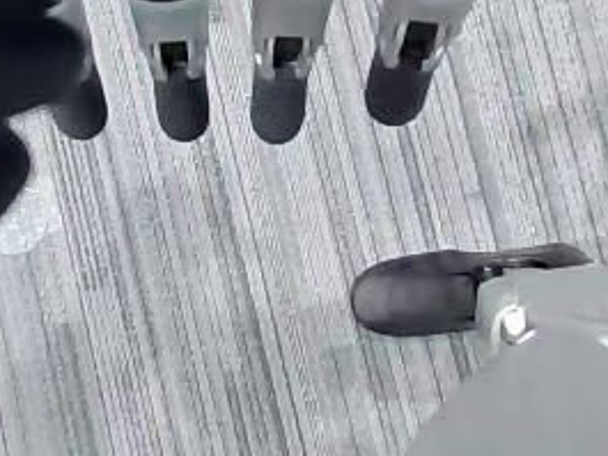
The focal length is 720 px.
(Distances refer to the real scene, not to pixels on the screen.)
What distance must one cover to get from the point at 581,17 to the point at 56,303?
0.534 m

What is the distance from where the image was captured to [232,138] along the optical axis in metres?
0.648

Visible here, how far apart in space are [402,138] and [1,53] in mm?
592

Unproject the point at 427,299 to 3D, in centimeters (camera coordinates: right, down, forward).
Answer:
(9.1, 5.3, 58.0)

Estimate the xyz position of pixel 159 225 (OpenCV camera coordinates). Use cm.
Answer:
(-13.6, -0.2, 67.1)

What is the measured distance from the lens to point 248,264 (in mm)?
661

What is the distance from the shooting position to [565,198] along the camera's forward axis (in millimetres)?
637

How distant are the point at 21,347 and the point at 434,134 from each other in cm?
45.3

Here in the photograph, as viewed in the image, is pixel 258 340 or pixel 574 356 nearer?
pixel 574 356

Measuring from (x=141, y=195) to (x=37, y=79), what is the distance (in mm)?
616

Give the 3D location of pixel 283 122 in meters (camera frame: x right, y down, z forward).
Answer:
(-0.006, -0.029, 0.201)

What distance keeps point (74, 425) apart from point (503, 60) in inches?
20.71

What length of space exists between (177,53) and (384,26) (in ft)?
0.159

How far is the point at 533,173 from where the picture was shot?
0.637m

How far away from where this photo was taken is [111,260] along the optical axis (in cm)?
68.4

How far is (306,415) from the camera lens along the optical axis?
2.201ft

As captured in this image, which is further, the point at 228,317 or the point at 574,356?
the point at 228,317

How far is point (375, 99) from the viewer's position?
19.3cm

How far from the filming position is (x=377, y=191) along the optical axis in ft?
2.091

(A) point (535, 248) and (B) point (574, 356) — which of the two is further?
(A) point (535, 248)

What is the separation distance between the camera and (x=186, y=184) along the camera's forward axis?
2.168 feet
